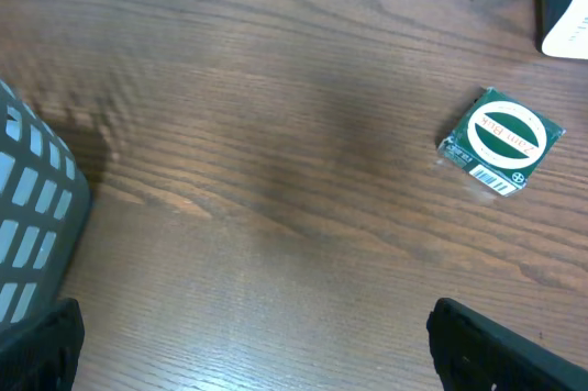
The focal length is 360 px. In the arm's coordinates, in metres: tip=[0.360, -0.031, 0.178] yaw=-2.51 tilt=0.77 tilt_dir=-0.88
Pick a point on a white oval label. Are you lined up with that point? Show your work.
White oval label: at (501, 138)
Where the gripper would land, going straight down: (265, 313)
Offset right in the image: about 0.184 m
Offset up in the image: about 0.129 m
Image right, in the arm's axes = (cos(yaw), sin(yaw)) = (cos(-2.51), sin(-2.51)) = (-0.807, -0.590)
Image up, in the arm's axes = (-sin(yaw), cos(yaw)) = (0.590, -0.807)
Move = offset right * image right + offset up * image up = 0.184 * (-0.807, -0.590) + 0.129 * (0.590, -0.807) = (-0.072, -0.213) m
Target = tip + move = (0.360, -0.031) + (-0.072, -0.213) = (0.288, -0.244) m
Distance to move = sqrt((-0.072)^2 + (-0.213)^2) = 0.225 m
Lined up (within 0.02 m)? 0.225 >= 0.02, so no
